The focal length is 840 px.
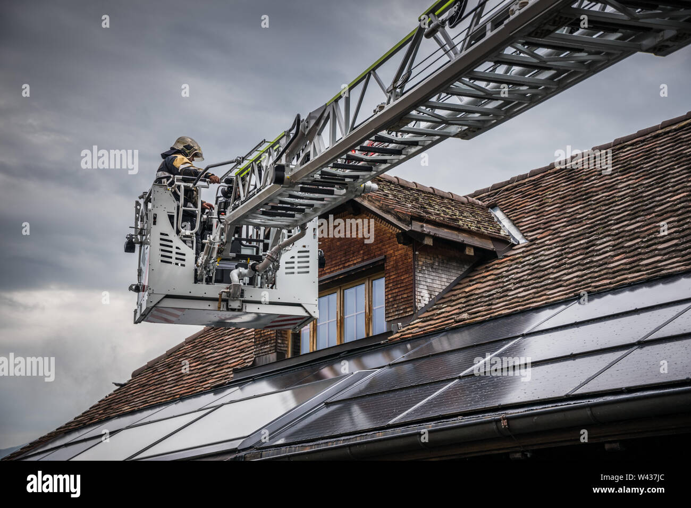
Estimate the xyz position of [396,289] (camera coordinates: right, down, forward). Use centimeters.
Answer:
(82, 57, 1346)

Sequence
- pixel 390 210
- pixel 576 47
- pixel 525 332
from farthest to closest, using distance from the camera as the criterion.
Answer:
1. pixel 390 210
2. pixel 525 332
3. pixel 576 47

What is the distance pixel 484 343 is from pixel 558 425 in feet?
10.2

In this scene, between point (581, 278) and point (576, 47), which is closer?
point (576, 47)

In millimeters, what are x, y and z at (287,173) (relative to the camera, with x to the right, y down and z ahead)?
(-788, -1100, 11477)

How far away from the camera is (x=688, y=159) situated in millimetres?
12547

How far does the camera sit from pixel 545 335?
955 centimetres

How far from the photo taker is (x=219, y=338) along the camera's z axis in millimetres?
18844

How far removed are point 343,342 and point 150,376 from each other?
7.07 m

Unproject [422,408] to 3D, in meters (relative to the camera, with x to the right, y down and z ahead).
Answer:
(0.81, 1.62, 8.84)

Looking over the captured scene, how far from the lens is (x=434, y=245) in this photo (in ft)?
44.5

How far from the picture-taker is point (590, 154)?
15.5 meters

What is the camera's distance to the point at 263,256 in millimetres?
14539

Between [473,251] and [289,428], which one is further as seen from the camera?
[473,251]

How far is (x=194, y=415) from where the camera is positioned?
1341 centimetres

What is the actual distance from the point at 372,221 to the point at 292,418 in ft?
15.3

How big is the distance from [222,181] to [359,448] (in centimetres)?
640

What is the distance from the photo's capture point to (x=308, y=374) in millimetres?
13312

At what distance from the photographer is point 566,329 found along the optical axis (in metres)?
9.41

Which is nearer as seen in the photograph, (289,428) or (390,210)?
(289,428)

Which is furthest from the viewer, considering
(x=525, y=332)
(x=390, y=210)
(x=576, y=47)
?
(x=390, y=210)

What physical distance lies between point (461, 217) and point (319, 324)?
3.26 meters

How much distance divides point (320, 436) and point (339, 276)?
5693 mm
